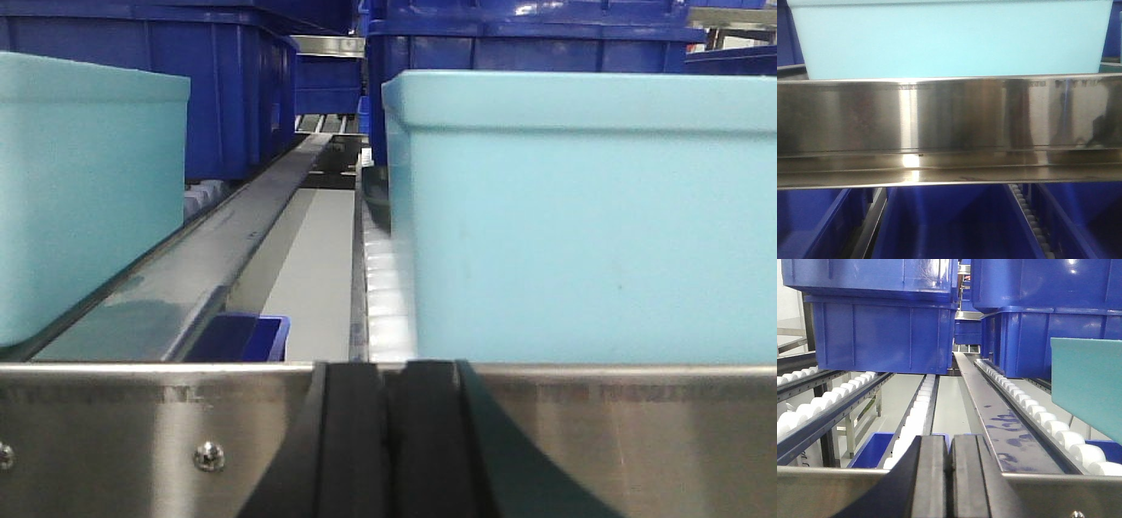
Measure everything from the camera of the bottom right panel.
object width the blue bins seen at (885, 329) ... 17.5 cm
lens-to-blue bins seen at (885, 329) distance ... 61.4 cm
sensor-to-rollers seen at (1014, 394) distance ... 45.3 cm
